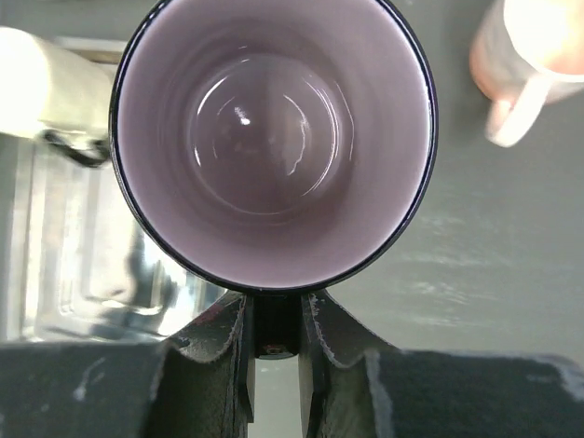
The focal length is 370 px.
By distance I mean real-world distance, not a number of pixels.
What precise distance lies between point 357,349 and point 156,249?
0.330m

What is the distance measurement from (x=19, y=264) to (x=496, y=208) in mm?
482

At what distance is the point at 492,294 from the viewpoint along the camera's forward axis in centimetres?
31.1

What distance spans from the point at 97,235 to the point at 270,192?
0.302 metres

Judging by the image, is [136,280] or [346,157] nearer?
[346,157]

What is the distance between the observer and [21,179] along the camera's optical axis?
38.6 cm

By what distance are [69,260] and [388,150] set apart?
0.385 metres

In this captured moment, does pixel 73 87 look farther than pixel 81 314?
No

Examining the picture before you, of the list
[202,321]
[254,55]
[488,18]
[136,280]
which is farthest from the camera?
[136,280]

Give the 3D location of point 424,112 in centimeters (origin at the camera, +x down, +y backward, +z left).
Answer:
(-2.9, -9.9, -3.6)

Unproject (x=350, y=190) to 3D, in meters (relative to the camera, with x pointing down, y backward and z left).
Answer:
(-0.010, -0.128, -0.020)

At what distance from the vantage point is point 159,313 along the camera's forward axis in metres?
0.368

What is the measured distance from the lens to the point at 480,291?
313mm

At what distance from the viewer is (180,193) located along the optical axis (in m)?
0.118

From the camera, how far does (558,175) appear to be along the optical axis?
297mm

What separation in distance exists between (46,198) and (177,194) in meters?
0.349

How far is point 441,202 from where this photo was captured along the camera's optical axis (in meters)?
0.314

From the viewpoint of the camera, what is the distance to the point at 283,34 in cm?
11.4

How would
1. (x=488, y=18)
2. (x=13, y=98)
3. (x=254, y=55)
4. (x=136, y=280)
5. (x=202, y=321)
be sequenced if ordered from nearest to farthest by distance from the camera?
1. (x=202, y=321)
2. (x=254, y=55)
3. (x=488, y=18)
4. (x=13, y=98)
5. (x=136, y=280)

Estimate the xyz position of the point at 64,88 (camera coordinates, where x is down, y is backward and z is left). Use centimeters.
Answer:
(-10.7, -29.4, 18.5)

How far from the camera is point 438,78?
309mm

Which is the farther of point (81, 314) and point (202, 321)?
point (81, 314)

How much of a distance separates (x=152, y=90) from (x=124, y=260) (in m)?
0.310
